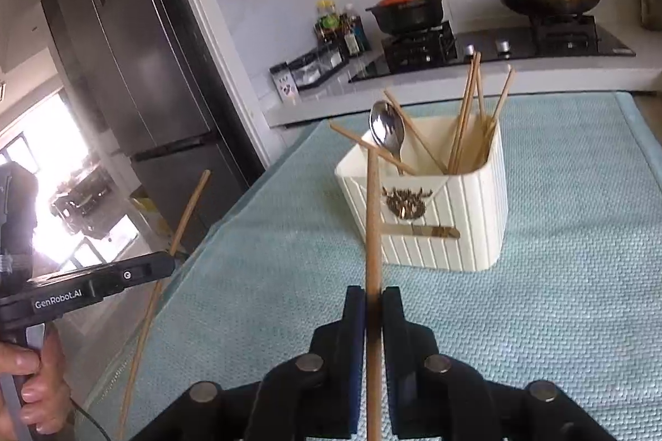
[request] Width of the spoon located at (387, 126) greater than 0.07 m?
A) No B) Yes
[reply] A)
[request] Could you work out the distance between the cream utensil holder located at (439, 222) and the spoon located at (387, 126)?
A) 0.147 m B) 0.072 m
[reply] A)
